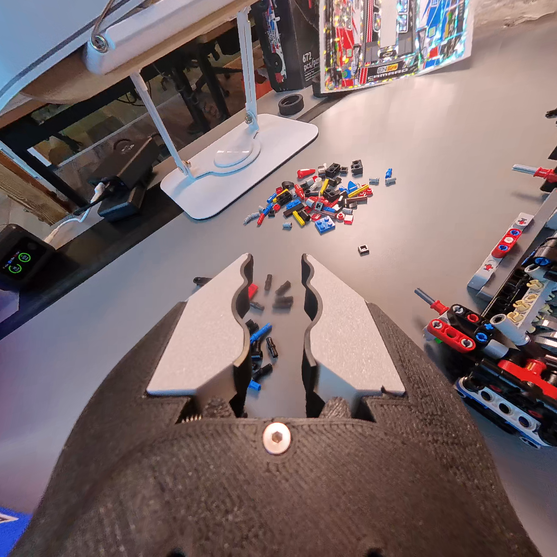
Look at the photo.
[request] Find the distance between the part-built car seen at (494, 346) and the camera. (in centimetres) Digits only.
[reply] 12.6
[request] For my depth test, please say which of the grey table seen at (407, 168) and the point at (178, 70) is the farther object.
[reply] point at (178, 70)
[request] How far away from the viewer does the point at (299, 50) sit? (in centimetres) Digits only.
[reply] 39.2
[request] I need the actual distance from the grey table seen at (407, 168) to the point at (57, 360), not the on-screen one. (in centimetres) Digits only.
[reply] 41.8
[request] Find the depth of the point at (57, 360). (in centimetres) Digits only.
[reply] 23.9
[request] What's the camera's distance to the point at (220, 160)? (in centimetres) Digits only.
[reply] 34.7
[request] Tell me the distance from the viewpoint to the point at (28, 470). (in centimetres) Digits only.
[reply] 18.5
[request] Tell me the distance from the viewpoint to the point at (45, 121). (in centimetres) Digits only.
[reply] 114.3
